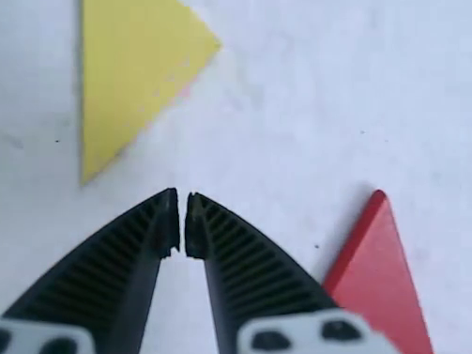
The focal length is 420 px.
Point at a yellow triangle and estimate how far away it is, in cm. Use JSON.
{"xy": [129, 48], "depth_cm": 14.1}
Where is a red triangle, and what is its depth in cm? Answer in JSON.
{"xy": [382, 277], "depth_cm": 15.0}
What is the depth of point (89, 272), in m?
0.093
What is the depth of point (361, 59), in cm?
14.6
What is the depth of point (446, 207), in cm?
15.2
